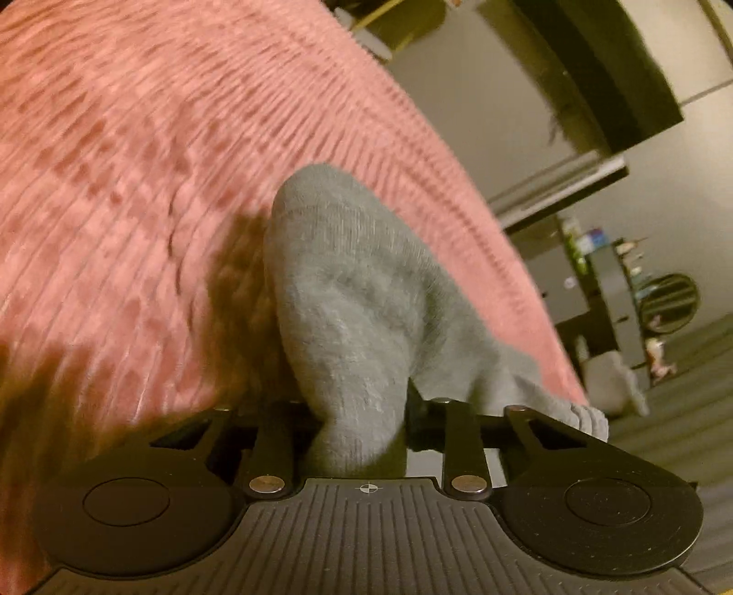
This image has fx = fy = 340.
The Euclidean distance from the surface at column 197, row 304 to the surface at column 418, row 102 measures 185.4 cm.
Along the camera's viewing axis, the surface at column 418, row 102 is 160.5 cm out.
The scene depth at the surface at column 238, row 82 is 21.2 cm.
From the look of it, the surface at column 544, row 195 is 145.2 cm from the camera.
distance from the surface at column 544, row 195 to the surface at column 221, row 189 is roughly 164.8 cm
From the look of it, the surface at column 234, row 181 is 18.9 cm from the camera.
Checking the surface at column 221, row 189 against the surface at column 592, row 306, the one with less depth is the surface at column 221, row 189.
From the look of it, the surface at column 197, row 304 is 15.0 cm from the camera.
